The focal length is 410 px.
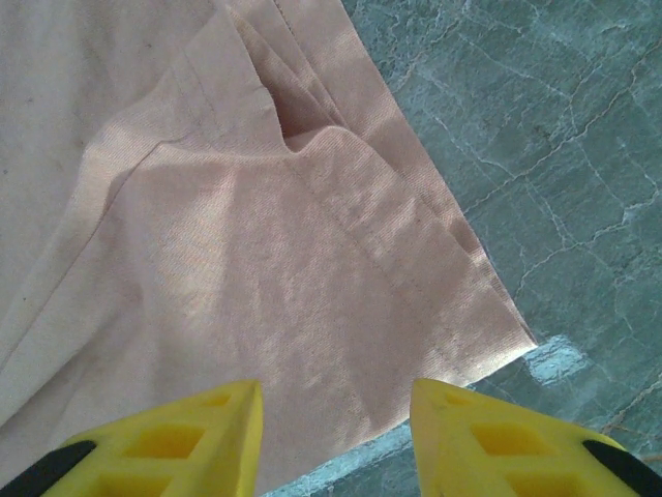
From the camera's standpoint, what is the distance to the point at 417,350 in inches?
5.79

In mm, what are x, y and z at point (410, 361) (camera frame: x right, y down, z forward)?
(27, 43, 148)

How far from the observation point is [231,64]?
0.467ft

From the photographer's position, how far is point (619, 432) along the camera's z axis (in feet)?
0.462

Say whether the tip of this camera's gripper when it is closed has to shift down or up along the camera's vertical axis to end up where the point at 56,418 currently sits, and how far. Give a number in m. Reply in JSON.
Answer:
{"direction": "down", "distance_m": 0.041}

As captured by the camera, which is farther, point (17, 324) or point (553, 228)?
point (17, 324)

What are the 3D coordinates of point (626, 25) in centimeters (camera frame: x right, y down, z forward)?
(9.3, -7.0, 12.8)

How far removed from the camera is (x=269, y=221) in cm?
15.2

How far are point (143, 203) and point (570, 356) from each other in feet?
0.552

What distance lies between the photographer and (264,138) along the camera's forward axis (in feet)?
0.476

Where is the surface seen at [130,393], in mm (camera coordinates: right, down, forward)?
(-86, 63, 169)

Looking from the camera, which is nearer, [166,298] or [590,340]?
[590,340]

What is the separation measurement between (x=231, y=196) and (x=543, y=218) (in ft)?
0.368

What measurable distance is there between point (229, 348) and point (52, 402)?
88 millimetres

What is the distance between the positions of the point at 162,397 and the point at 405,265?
114 mm

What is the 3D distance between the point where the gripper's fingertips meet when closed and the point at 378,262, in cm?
6.3

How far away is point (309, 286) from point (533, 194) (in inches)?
3.35

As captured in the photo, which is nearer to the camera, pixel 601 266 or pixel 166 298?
pixel 601 266

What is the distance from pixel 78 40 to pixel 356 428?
184 mm

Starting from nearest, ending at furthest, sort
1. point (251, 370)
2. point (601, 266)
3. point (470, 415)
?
point (470, 415) < point (601, 266) < point (251, 370)

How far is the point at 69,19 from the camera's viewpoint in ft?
0.509

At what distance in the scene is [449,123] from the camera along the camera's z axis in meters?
0.139

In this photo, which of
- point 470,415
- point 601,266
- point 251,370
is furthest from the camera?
point 251,370

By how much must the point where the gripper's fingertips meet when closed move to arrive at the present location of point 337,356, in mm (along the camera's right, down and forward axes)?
(1, 7, 61)

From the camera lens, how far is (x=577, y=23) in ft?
0.426

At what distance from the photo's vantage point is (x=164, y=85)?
144 millimetres

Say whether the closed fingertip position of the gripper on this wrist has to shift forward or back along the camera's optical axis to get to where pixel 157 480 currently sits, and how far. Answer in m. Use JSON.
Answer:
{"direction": "back", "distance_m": 0.036}
